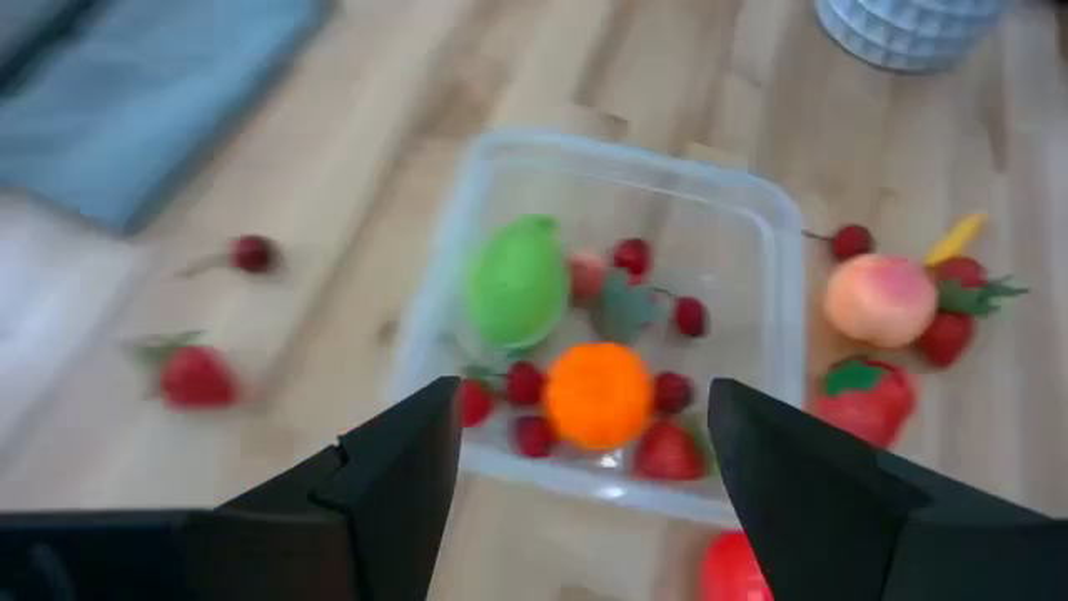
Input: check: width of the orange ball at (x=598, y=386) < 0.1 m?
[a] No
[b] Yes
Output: [b]
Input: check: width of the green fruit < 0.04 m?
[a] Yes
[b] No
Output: [b]
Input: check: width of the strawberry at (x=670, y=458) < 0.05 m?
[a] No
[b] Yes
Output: [b]
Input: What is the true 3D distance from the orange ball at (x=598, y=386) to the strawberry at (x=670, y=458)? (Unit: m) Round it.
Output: 0.05 m
